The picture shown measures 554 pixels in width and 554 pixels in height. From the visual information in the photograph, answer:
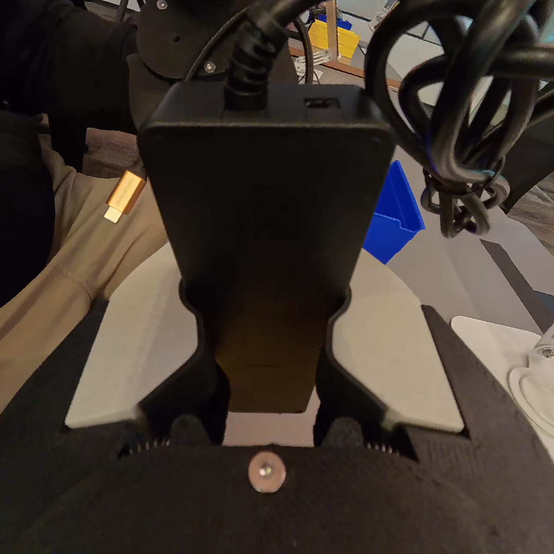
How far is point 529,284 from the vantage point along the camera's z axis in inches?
22.72

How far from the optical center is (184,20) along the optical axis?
15.3cm

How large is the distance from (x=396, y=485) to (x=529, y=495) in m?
0.02

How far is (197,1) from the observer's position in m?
0.15

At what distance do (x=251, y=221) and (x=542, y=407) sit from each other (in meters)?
0.46

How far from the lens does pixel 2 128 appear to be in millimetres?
273

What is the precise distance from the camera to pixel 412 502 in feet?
0.16

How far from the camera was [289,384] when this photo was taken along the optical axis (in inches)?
5.02

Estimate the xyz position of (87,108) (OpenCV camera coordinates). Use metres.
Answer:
(-0.216, -0.192, 0.328)

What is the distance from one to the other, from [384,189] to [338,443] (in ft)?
1.87

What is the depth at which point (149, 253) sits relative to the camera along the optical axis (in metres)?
0.42

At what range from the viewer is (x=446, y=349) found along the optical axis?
0.258 ft

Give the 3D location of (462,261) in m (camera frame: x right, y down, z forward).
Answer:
(0.335, -0.031, 0.570)

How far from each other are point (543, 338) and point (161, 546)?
520mm

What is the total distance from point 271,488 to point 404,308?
5.9 cm

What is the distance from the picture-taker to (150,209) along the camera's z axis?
1.444 ft

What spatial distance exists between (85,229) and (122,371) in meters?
0.36

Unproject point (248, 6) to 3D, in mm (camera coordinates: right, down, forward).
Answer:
(-16, -142, 151)
